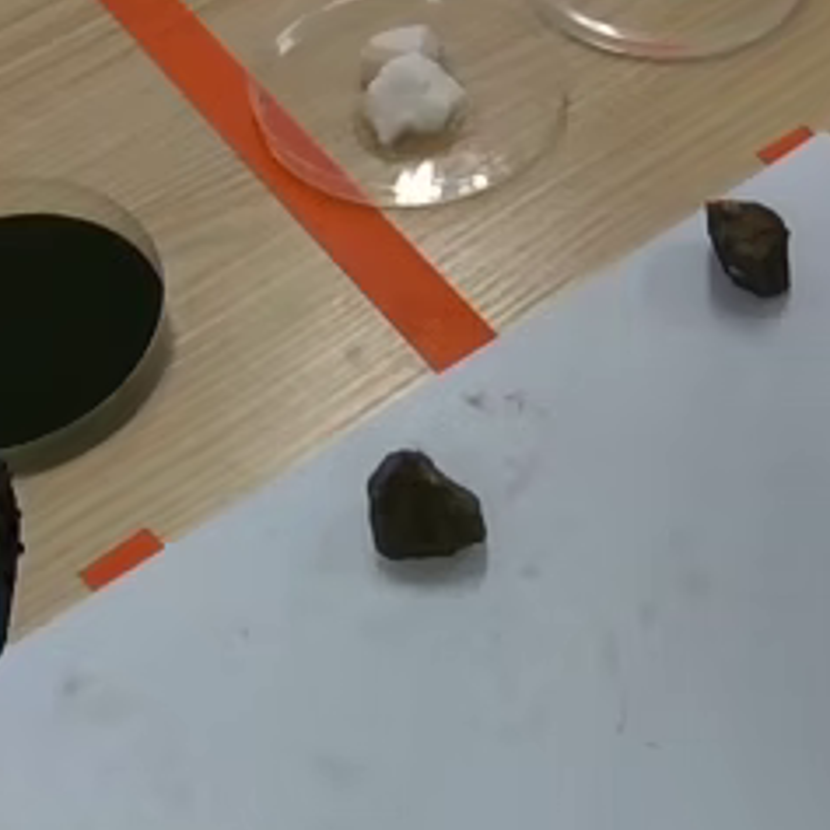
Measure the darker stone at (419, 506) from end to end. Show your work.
Real size ≈ 2.5 cm
Opposite edges: (369, 506), (478, 506)
Apparent size = 478 - 369 = 109 px
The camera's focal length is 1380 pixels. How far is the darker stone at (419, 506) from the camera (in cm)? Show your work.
Distance from the camera = focal length · real size / apparent size = 1380 · 2.5 / 109 = 31.7 cm
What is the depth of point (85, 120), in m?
0.40
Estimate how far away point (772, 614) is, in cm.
31.9
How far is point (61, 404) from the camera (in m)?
0.34
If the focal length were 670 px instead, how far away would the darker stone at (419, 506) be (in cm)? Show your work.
Distance from the camera = focal length · real size / apparent size = 670 · 2.5 / 109 = 15.4 cm
